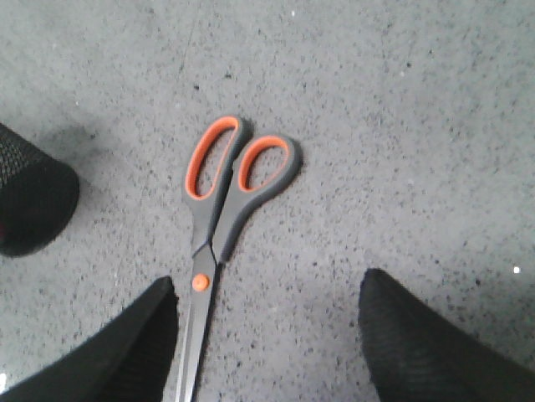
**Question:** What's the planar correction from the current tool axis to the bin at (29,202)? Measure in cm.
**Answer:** Left by 16.6 cm, down by 3.7 cm

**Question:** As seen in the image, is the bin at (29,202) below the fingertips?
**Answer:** No

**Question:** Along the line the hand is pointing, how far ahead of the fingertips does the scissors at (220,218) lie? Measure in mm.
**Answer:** About 138 mm

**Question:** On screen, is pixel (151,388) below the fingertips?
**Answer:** Yes

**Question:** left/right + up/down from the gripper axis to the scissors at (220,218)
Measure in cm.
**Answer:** Left by 3.0 cm, down by 3.5 cm

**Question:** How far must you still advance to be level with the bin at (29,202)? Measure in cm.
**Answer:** About 17.1 cm

